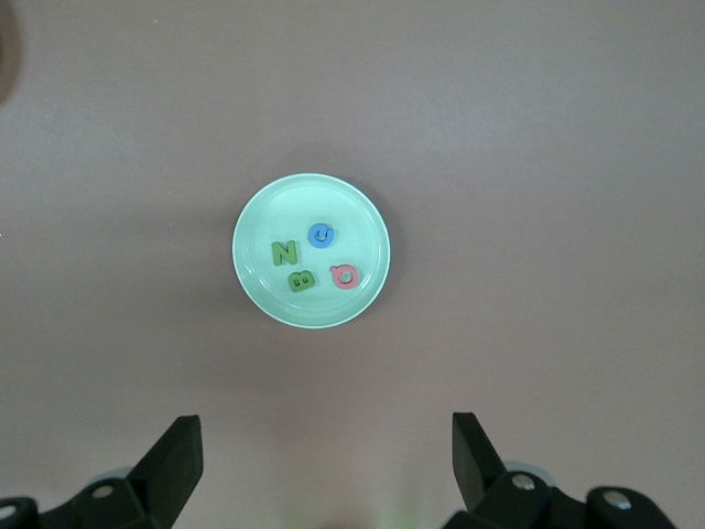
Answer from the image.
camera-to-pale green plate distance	56.4 cm
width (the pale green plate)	19.8 cm
